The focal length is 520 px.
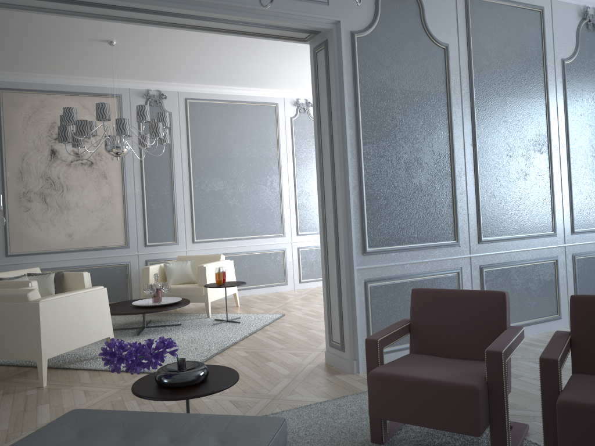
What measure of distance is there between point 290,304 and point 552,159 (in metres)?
3.18

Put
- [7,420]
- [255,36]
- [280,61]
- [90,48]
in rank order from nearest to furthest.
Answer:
1. [7,420]
2. [255,36]
3. [90,48]
4. [280,61]

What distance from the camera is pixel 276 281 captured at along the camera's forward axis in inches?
276

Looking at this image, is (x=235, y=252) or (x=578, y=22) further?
(x=235, y=252)

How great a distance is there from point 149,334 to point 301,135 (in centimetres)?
364

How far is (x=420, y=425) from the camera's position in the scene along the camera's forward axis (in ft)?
6.48

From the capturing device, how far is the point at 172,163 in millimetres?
6402

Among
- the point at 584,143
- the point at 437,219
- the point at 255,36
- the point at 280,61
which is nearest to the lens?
the point at 255,36

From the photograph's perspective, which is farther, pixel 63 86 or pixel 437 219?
pixel 63 86

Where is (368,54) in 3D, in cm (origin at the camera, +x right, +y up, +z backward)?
(46, 104, -336)

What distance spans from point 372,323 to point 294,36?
1.93 metres

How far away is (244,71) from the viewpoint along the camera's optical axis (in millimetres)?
6031

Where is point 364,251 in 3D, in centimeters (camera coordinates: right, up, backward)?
(43, -24, -330)

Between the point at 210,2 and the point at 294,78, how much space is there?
3657 mm

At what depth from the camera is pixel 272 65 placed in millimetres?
5863

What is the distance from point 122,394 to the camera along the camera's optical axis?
3.10 meters

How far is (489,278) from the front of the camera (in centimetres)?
378

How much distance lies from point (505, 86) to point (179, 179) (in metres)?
4.01

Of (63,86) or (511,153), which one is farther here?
(63,86)

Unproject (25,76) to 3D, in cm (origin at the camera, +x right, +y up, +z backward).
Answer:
(-301, 152, -570)

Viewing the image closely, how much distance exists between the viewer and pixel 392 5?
3.46 meters

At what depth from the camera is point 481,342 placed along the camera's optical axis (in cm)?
231

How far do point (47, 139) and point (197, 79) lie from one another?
6.07ft
